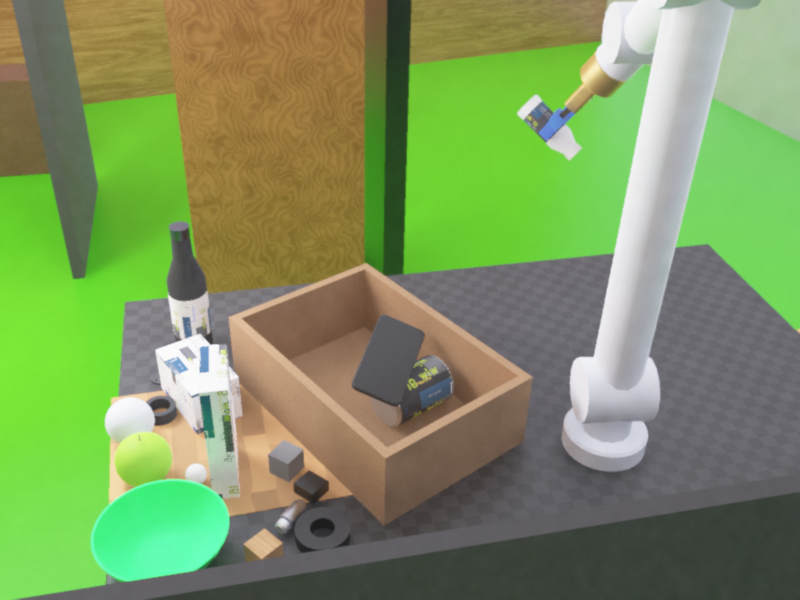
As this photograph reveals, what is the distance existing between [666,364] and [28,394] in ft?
6.207

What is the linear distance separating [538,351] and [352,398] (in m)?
0.333

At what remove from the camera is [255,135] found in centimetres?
235.9

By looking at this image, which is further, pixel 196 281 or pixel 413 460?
pixel 196 281

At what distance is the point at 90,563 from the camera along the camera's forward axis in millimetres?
2043

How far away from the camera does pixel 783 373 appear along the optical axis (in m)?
1.421

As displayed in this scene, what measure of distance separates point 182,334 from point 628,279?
70.7 centimetres

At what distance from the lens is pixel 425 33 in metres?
4.985

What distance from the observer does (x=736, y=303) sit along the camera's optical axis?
1.591 meters

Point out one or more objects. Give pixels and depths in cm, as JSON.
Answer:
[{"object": "phone", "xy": [388, 360], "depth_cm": 127.0}]

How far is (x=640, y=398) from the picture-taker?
1171 mm

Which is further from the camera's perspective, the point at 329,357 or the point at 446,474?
the point at 329,357

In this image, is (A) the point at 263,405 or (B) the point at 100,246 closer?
(A) the point at 263,405

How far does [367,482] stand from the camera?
1129 mm

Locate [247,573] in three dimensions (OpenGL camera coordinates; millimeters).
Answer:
(-119, -214, -681)

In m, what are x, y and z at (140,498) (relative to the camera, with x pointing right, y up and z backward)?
(-0.333, -0.255, -1.116)

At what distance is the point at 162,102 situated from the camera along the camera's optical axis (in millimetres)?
4471

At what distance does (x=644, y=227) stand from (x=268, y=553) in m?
0.595
